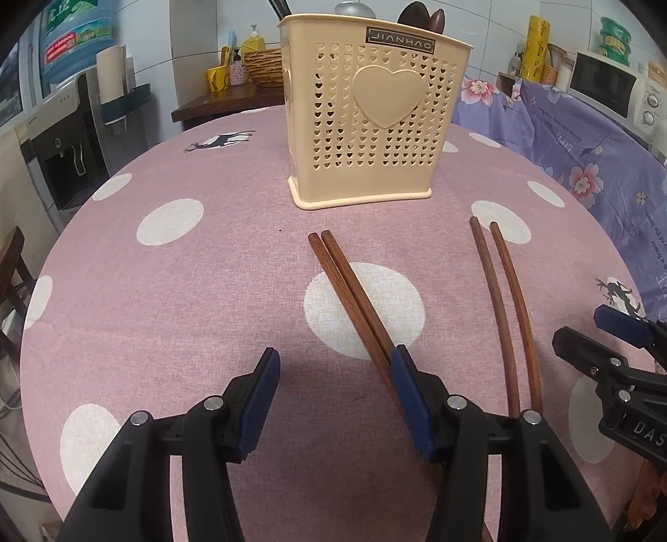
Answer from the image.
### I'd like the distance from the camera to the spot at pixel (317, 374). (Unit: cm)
It's 12.4 cm away.

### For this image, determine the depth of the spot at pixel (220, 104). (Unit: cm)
Depth: 61.0 cm.

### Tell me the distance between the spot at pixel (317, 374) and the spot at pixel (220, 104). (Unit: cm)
It's about 78.7 cm.

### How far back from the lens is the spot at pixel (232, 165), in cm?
It's about 27.8 cm away.

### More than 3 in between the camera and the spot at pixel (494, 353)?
yes

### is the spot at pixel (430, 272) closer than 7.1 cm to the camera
no

